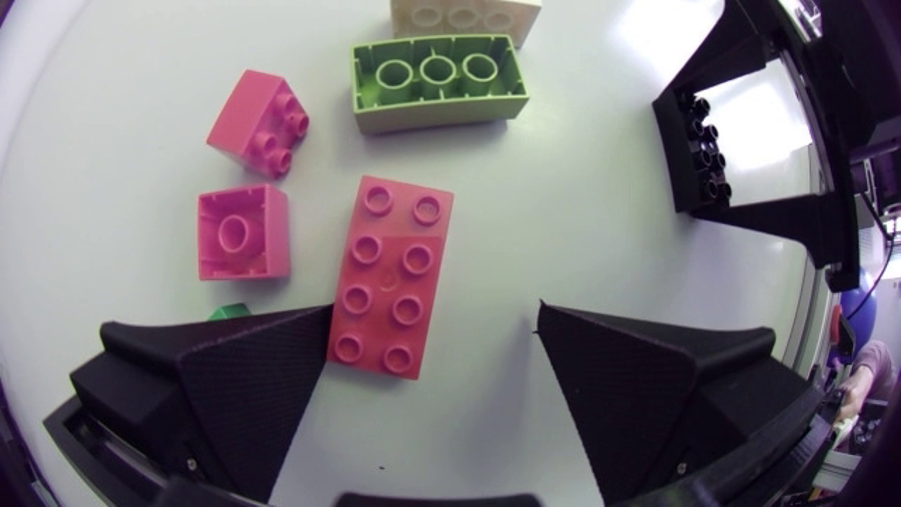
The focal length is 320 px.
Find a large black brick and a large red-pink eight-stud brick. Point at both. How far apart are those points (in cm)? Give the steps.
Large black brick: at (700, 138), depth ~ 11.3 cm
Large red-pink eight-stud brick: at (387, 276), depth ~ 9.6 cm
Difference in the image plane ~ 15.7 cm
Depth difference = 11.3 - 9.6 = 1.7 cm
Distance = sqrt(difference in the image plane**2 + depth difference**2) = sqrt(15.7**2 + 1.7**2) = 15.8 cm
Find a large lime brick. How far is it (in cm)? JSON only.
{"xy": [439, 82], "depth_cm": 10.4}
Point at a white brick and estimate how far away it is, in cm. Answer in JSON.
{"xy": [465, 14], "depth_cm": 11.2}
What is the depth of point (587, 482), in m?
0.112
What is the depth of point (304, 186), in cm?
11.8
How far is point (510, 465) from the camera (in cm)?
11.1
